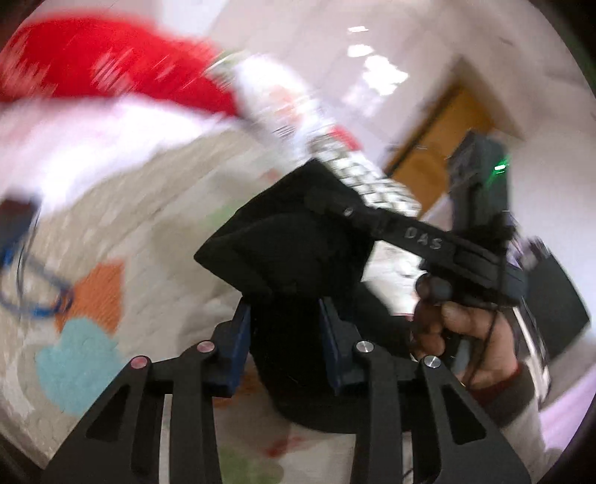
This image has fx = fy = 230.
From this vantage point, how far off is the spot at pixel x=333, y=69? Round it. approximately 61 inches
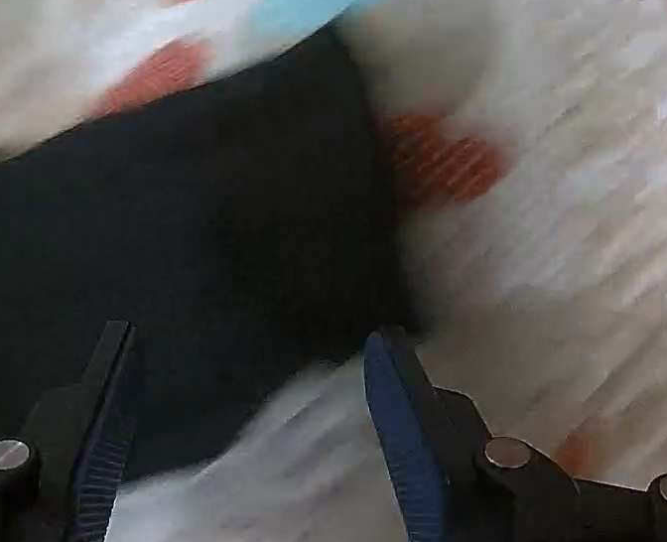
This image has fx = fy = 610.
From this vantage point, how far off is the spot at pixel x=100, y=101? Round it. approximately 12 inches
